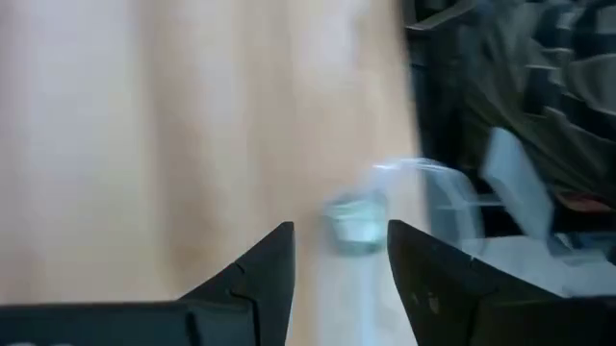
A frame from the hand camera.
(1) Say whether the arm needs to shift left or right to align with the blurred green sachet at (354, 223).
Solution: Right
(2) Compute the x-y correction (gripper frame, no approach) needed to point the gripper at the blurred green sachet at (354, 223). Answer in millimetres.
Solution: Right: 18mm and down: 42mm
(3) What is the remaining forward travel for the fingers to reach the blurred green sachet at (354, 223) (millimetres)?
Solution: 83mm
